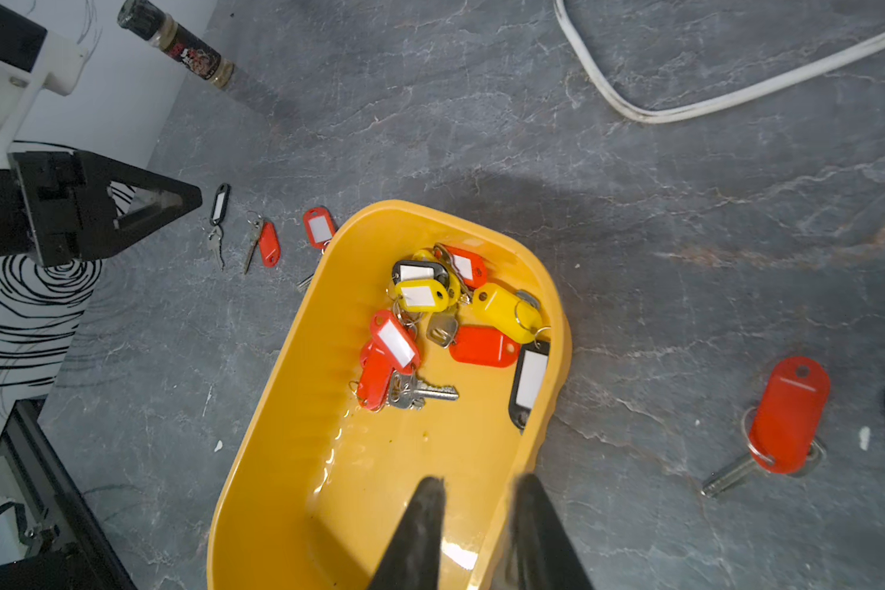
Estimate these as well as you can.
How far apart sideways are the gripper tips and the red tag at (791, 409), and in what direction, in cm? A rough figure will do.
13 cm to the right
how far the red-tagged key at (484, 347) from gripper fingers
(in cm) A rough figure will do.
16 cm
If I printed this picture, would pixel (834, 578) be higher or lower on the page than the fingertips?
lower
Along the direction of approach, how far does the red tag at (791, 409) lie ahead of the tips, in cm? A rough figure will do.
6 cm
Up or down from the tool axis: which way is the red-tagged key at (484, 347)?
down
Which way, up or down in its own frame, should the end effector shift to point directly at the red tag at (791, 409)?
down
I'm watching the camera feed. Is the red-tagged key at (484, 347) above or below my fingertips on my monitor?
above
